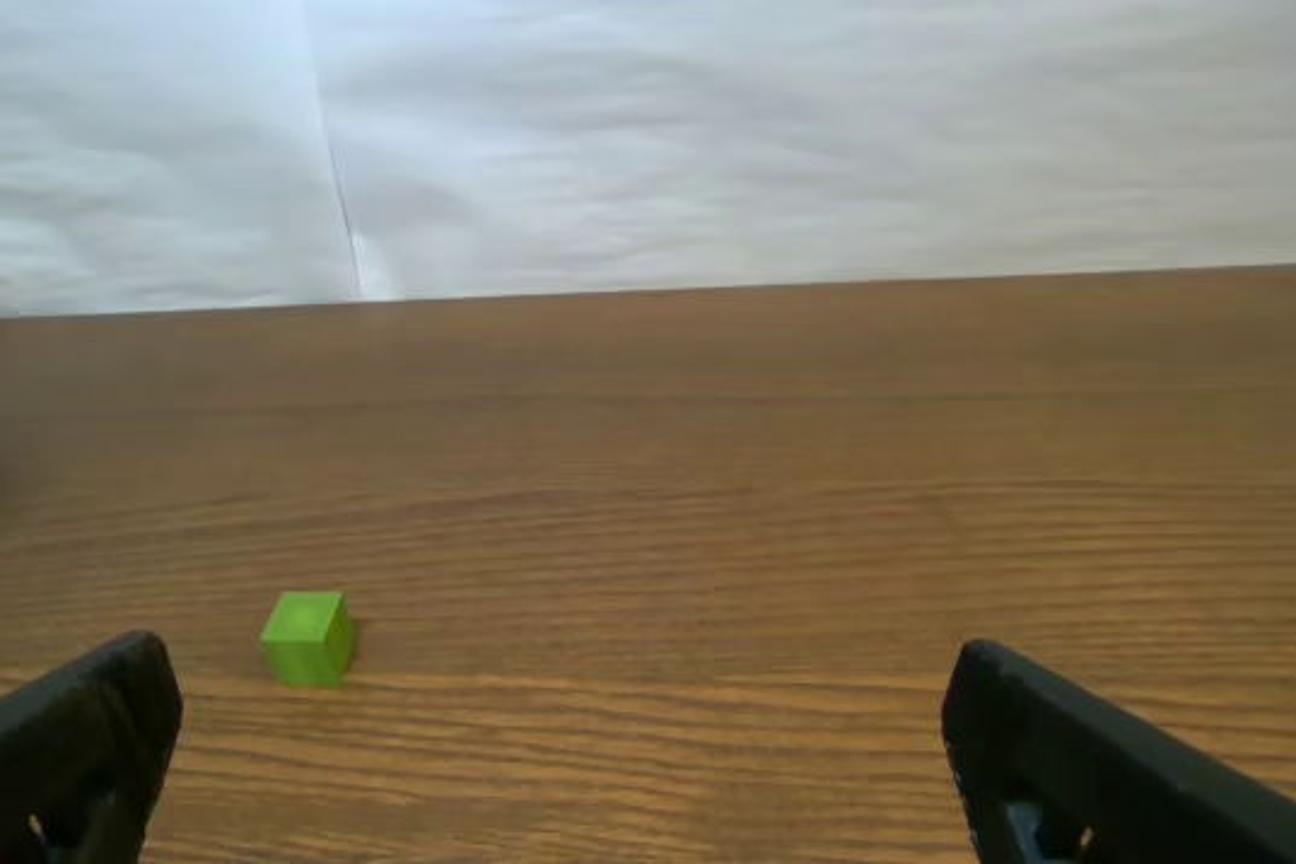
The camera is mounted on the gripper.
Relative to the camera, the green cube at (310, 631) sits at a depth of 31.0 cm.
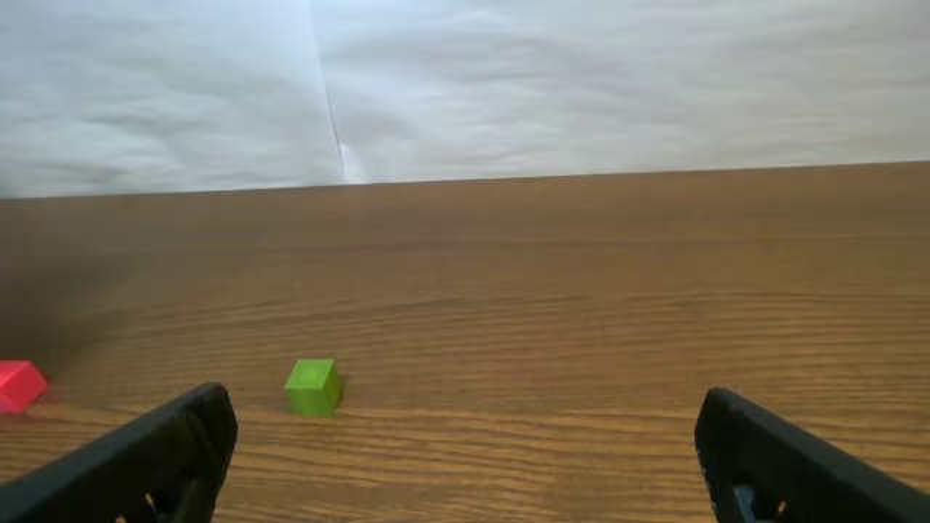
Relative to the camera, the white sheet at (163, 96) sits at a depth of 61.2 cm.
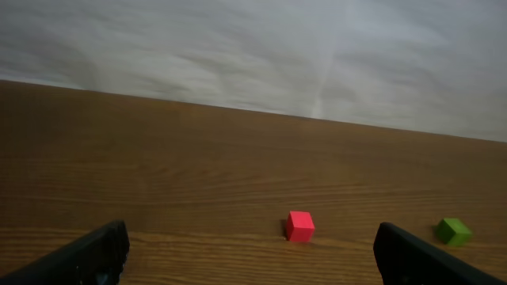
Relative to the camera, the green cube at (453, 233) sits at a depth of 34.8 cm.
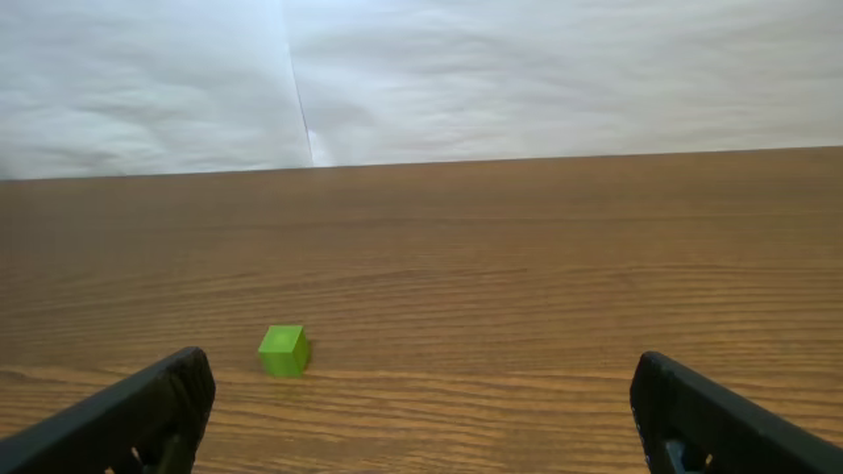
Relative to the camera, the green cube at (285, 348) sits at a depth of 30.9 cm.
